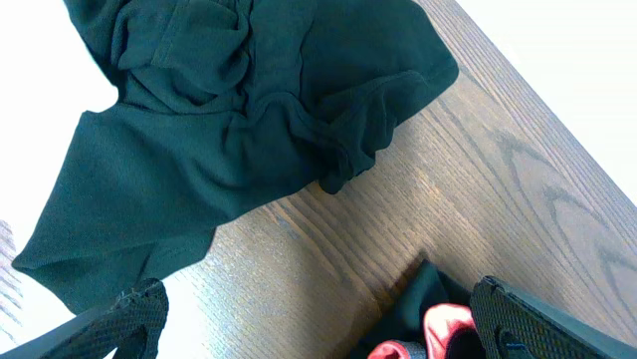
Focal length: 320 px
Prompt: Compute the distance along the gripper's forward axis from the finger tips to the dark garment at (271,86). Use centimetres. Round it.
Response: 21 centimetres

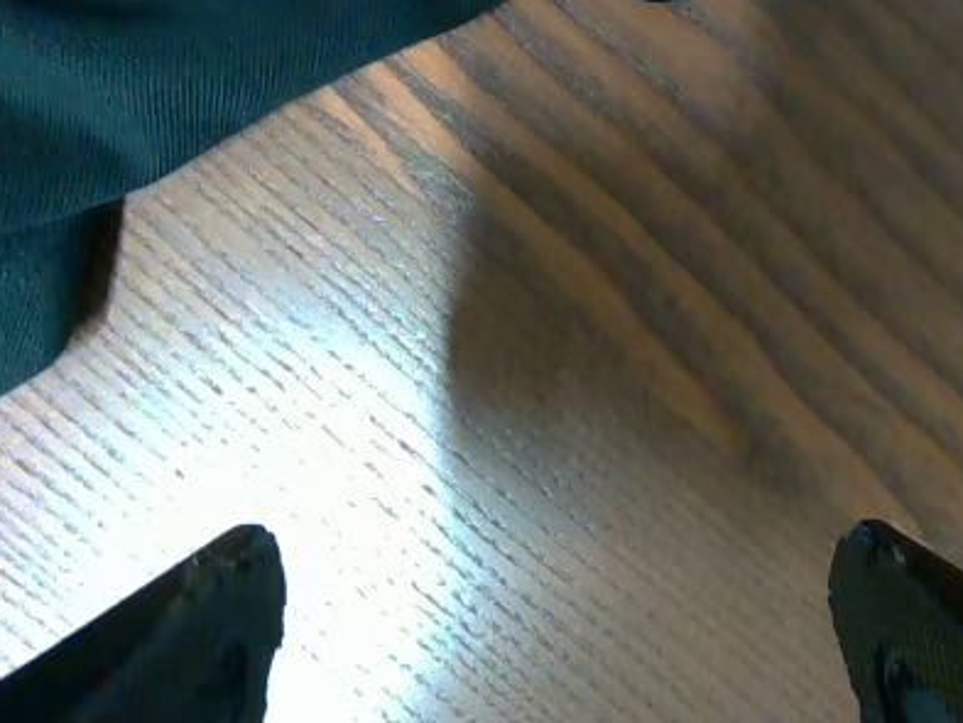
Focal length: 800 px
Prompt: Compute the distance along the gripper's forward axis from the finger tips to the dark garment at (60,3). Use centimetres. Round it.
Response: 5 centimetres

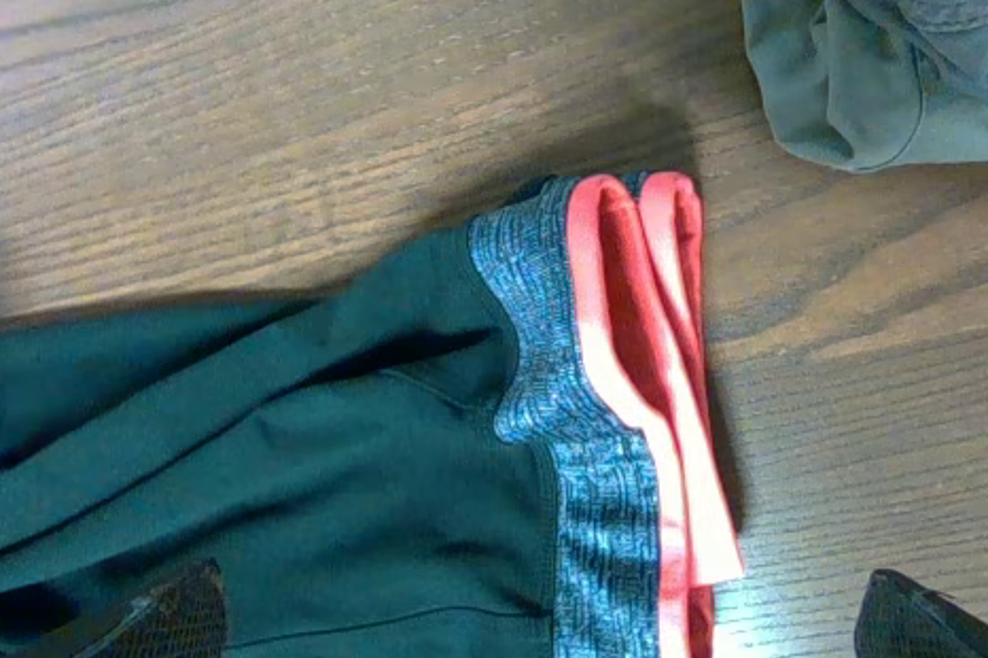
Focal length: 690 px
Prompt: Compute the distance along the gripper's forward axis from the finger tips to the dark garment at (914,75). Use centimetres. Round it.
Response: 14 centimetres

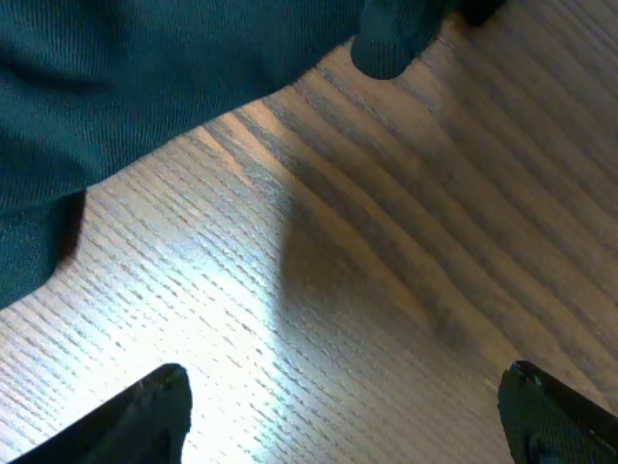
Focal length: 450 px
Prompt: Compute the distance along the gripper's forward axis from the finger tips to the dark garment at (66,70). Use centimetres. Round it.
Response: 6 centimetres

